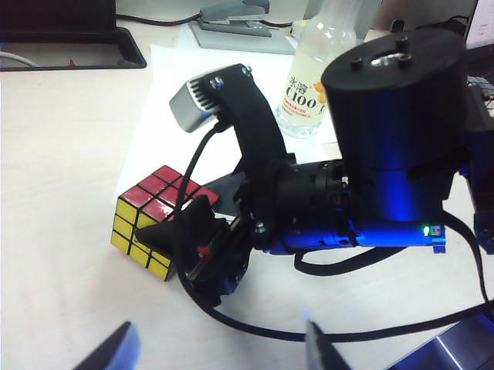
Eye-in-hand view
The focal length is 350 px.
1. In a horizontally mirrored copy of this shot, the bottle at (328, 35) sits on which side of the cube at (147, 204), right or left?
left
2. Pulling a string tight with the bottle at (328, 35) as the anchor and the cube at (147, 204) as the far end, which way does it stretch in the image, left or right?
left
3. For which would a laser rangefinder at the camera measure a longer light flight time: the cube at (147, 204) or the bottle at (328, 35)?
the bottle
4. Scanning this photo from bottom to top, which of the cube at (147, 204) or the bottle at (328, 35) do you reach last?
the bottle
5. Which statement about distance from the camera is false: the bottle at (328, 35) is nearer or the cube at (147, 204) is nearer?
the bottle is nearer
